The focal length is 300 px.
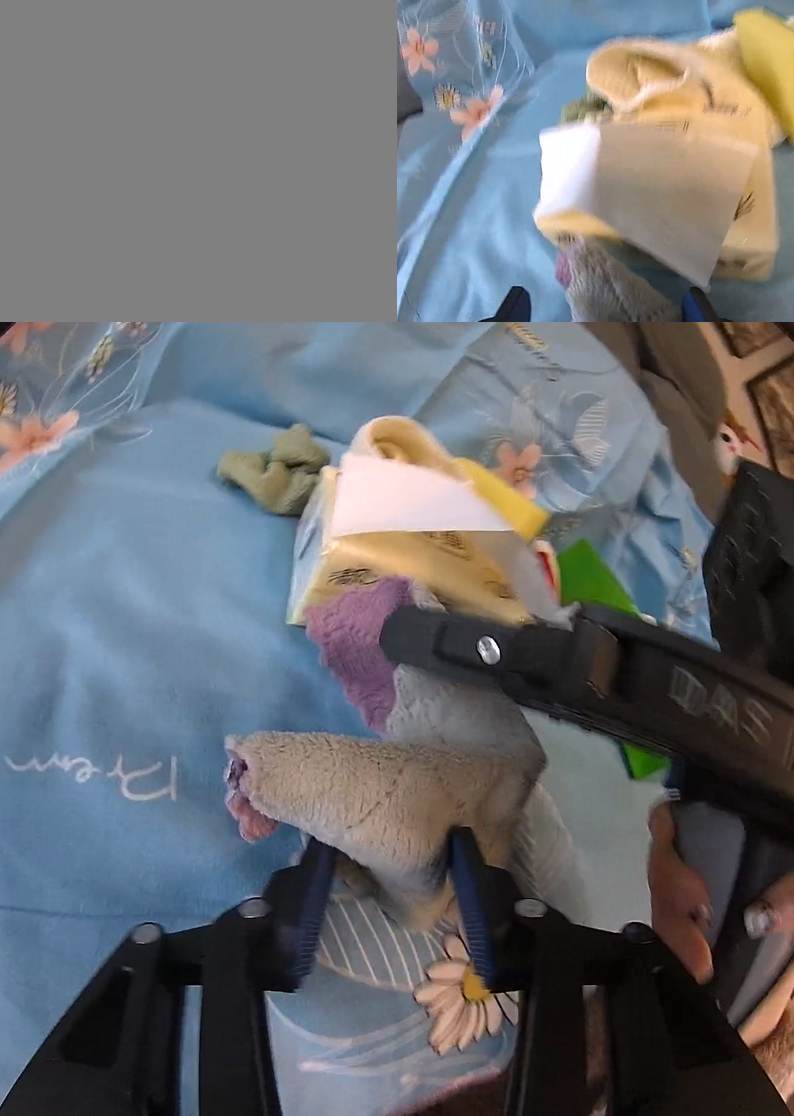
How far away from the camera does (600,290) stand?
0.365 ft

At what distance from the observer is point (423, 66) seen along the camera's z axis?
1.419 feet

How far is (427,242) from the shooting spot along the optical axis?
0.254 m

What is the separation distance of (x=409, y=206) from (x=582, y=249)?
13.02 inches

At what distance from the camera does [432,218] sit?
10.71 inches

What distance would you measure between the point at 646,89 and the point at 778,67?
0.258 ft

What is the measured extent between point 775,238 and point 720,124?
6.6cm

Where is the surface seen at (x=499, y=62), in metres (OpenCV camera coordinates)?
(-0.150, -0.160, 0.433)

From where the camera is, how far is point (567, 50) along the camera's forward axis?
0.395m

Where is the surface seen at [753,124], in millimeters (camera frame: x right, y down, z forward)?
(81, -22, 137)

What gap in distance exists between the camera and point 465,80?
460 mm

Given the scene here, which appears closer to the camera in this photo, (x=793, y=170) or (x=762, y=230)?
(x=762, y=230)

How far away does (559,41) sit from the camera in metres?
0.386

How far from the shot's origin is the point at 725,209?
10.7cm

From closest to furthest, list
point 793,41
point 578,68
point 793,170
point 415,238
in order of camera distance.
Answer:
point 793,41 → point 793,170 → point 415,238 → point 578,68

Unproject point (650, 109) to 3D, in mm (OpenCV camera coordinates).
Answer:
(31, -30, 164)

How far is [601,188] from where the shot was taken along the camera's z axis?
107 mm

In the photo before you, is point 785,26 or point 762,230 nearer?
point 762,230

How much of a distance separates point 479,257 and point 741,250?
0.198 m

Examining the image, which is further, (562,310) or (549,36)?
(549,36)

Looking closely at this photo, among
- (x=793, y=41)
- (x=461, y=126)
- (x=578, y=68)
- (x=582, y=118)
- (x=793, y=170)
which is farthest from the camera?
(x=461, y=126)

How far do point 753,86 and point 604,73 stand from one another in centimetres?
10.7

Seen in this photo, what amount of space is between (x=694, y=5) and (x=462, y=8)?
0.337 metres
